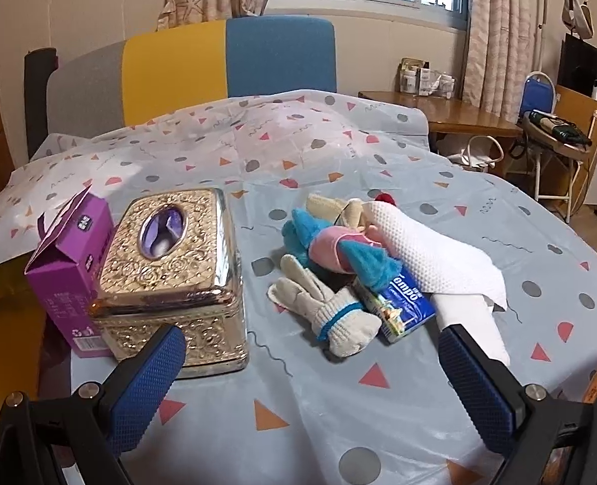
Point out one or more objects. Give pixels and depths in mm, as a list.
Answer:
- glove (326, 307): 265 mm

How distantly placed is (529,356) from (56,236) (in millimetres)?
444

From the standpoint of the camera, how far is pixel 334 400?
231 millimetres

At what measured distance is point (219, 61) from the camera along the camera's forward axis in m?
0.875

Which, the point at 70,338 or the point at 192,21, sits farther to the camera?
the point at 192,21

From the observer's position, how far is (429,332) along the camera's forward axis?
0.925 feet

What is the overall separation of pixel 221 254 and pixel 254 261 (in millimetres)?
143

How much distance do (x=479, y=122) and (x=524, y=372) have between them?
996 millimetres

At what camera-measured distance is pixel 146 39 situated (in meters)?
0.812

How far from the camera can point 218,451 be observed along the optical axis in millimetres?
193

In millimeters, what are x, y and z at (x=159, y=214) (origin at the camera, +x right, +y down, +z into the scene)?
(-136, -27, 277)

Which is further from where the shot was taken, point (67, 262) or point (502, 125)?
point (502, 125)

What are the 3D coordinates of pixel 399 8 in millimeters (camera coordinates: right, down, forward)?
(472, -1117, 1101)

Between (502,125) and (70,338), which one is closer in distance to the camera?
(70,338)

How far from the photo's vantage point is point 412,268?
302 millimetres

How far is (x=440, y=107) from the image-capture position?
1053 millimetres

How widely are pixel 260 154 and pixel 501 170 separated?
3.204 feet

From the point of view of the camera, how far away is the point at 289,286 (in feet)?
1.009
